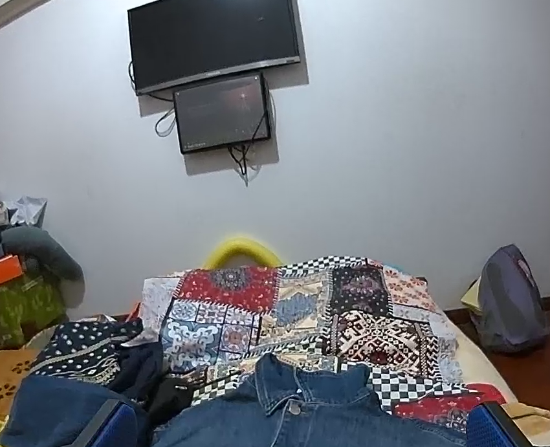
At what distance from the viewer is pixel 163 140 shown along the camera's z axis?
1695 mm

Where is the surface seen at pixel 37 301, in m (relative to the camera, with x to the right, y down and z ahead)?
(-1.134, 0.318, 1.633)

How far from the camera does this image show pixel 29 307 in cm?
155.4

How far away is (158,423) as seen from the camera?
0.546 m

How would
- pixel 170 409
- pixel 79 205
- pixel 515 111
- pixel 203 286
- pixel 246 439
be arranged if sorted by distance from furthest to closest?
pixel 79 205 → pixel 515 111 → pixel 203 286 → pixel 170 409 → pixel 246 439

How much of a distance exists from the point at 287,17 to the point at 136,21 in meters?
0.650

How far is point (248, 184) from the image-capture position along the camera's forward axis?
5.574 feet

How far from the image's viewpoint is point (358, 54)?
5.068 feet

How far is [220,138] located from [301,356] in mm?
1133

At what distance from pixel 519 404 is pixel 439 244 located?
1255 mm

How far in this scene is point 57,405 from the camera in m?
0.482

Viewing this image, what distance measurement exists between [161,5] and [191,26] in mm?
192

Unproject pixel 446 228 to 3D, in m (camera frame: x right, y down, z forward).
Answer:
(0.754, 0.003, 1.651)

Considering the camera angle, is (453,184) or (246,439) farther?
(453,184)

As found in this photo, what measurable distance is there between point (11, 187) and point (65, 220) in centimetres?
40.5

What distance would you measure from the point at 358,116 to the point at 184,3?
89.1 centimetres

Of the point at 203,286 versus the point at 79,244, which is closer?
the point at 203,286

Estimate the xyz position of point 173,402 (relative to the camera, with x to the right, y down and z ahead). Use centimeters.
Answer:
(-16.9, 28.3, 58.5)

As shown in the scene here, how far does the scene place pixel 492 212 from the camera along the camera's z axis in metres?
1.612

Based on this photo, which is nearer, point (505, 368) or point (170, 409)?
point (170, 409)

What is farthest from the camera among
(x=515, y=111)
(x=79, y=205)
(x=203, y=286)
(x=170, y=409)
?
(x=79, y=205)

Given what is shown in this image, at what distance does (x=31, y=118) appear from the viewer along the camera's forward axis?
1.721 metres

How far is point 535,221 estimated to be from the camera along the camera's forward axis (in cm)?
159.6
